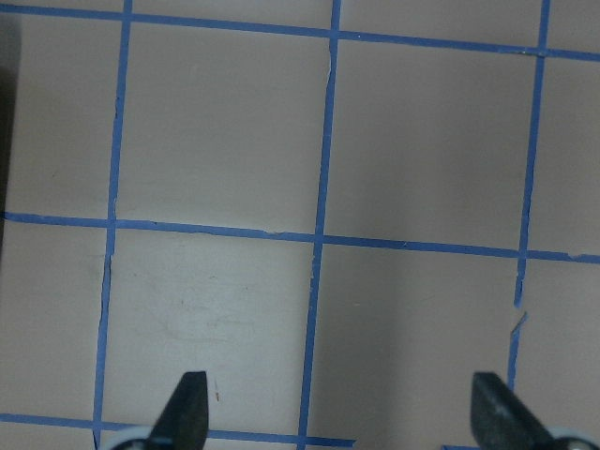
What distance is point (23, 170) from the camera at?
Approximately 50.0 cm.
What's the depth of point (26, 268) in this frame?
Approximately 50.2 cm.
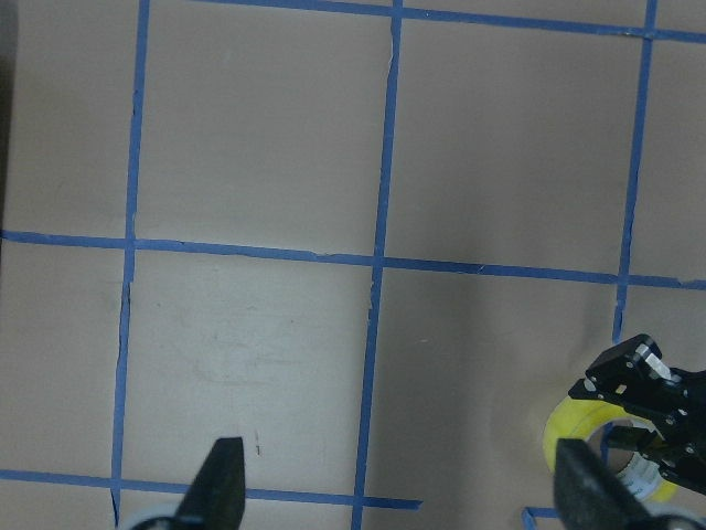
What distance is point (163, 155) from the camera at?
Approximately 49.1 cm.
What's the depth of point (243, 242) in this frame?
Approximately 49.6 cm.
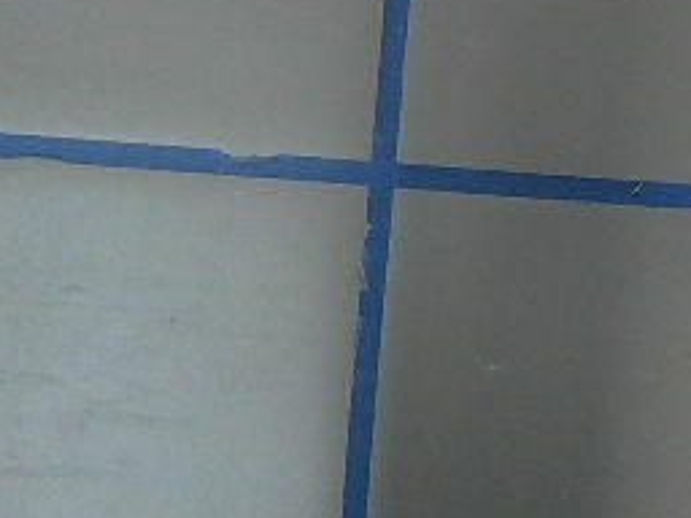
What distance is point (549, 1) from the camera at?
Approximately 49.0 cm.
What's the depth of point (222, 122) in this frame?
Approximately 49.3 cm.
